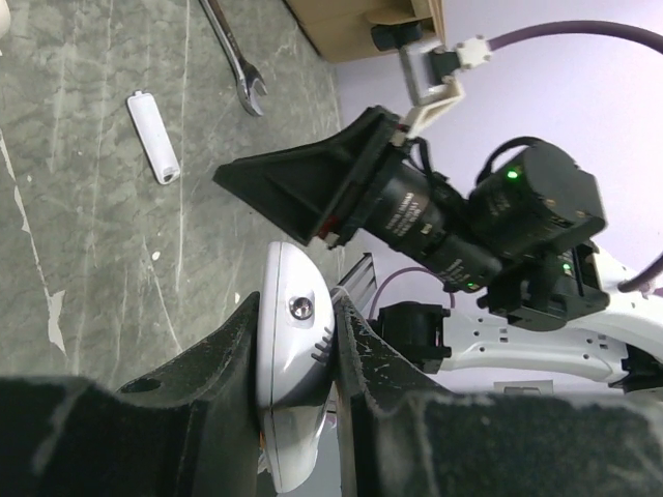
What's the depth of the point at x=653, y=54 in this frame? A rough figure will do. Answer in a sentence.
Answer:
I'd say 63 cm.
In this picture, how far from the camera is the silver wrench at x=231, y=53? A rough figure will do. Tell me briefly.
Answer:
Close to 41 cm.
Give the 3D distance separating the point at x=608, y=259 and the silver wrench at x=231, y=53. A rough figure will do. Tell me briefly.
Answer:
About 38 cm, straight-line.
What is the distance between the camera and the point at x=623, y=439? A rough figure will do. Tell me briefly.
Answer:
3 cm from the camera.
Roughly how far is the point at x=623, y=439 from the point at x=653, y=54 in the actual scene? A rough figure will do. Tell me briefly.
Answer:
Roughly 78 cm.
